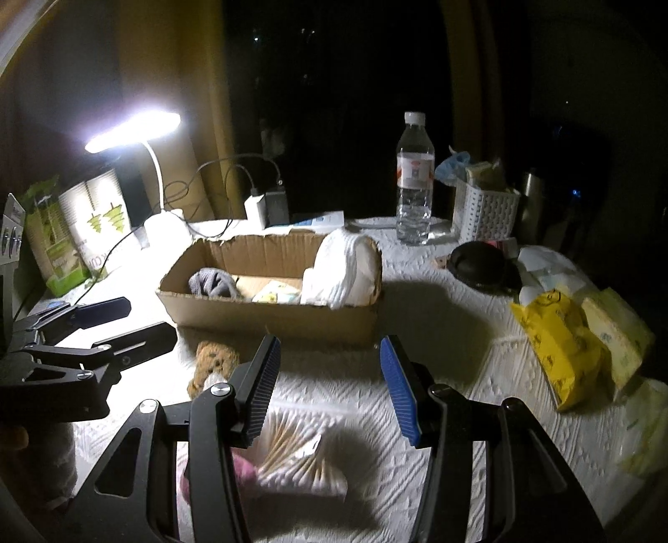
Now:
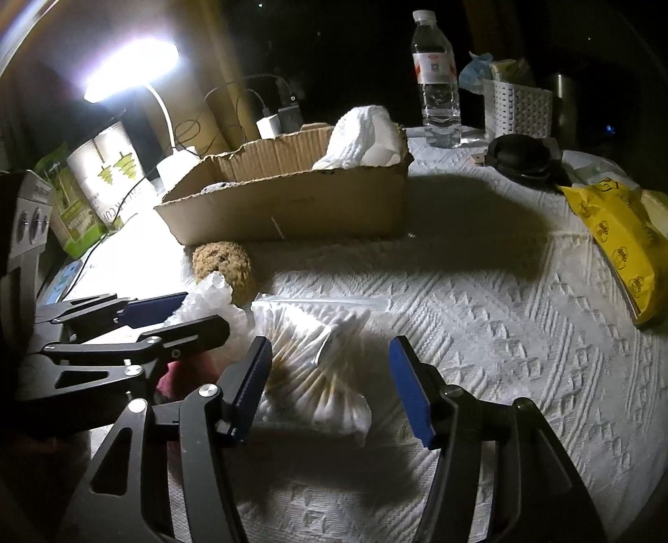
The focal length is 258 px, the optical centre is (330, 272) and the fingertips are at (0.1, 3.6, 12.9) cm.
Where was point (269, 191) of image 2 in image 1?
[265, 309]
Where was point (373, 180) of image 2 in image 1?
[352, 312]
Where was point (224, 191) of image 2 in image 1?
[227, 303]
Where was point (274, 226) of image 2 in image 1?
[265, 330]
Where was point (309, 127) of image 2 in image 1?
[297, 231]
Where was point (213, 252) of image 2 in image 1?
[212, 354]
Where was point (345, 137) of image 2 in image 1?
[330, 259]
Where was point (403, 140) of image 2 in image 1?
[379, 268]
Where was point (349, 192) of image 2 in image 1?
[331, 318]
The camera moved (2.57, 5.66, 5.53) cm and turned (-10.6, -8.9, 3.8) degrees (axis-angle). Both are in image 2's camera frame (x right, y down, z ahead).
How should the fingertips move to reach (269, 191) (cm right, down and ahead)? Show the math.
Same point in image 1: (265, 309)
Lens distortion: too large to triangulate
Depth ≈ 18.9 cm
Right of the camera ≈ -4.8 cm
Down from the camera ≈ -6.3 cm
From the fingertips = (right, down, depth) - fingertips = (-4.8, -6.3, 18.9) - (0.1, 3.6, 12.9) = (-4.9, -9.9, 6.0) cm
Between the fingers? no
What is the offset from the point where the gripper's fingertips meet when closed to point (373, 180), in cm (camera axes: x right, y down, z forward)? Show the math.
Same point in image 1: (352, 312)
Lens distortion: too large to triangulate
Depth ≈ 17.0 cm
Right of the camera ≈ 2.9 cm
Down from the camera ≈ -6.4 cm
From the fingertips = (right, down, depth) - fingertips = (2.9, -6.4, 17.0) - (0.1, 3.6, 12.9) = (2.8, -10.0, 4.1) cm
Between the fingers? no
